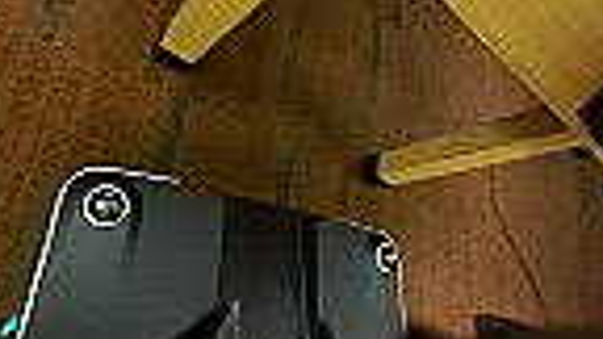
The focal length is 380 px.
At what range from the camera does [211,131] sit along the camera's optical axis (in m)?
0.910

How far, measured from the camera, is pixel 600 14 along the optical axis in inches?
12.13

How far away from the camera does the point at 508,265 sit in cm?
168.5

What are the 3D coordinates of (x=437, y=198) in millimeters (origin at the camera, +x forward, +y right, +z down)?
(1448, 512, 110)

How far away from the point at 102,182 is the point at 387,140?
1.010m

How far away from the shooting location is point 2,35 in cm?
68.7

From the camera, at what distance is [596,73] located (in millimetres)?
367

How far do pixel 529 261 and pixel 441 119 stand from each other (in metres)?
0.833

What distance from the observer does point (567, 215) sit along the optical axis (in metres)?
2.160

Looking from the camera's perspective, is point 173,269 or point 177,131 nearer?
point 173,269

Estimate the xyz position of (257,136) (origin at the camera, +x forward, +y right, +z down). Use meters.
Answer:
(0.992, -0.116, -0.088)

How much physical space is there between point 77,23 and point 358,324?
2.675ft

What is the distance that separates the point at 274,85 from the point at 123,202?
0.643m

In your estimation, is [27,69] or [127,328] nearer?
[127,328]

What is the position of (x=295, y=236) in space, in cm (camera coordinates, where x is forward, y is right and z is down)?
(69.6, -1.2, 12.2)

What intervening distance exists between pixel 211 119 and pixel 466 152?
625 millimetres

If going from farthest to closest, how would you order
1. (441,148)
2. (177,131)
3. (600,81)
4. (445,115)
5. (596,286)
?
(596,286)
(445,115)
(441,148)
(177,131)
(600,81)

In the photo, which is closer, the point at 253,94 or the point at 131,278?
the point at 131,278

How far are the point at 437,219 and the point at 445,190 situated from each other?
0.439 ft

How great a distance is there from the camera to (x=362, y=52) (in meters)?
1.331

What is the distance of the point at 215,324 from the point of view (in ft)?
0.373

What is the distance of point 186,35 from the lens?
0.749 metres

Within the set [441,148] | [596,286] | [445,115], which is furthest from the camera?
[596,286]
